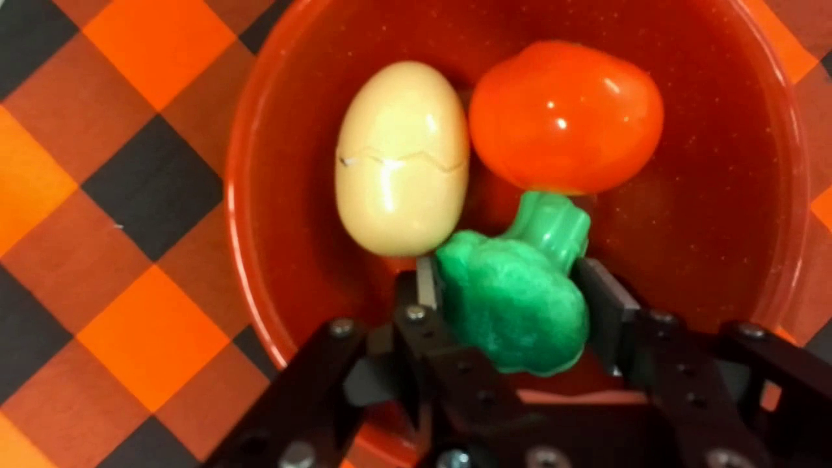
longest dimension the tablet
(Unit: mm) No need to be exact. I don't see any tablet in this image.
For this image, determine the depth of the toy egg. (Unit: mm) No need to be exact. approximately 145 mm
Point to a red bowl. (x=242, y=195)
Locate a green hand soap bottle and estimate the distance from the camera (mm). This photo doesn't show any green hand soap bottle.
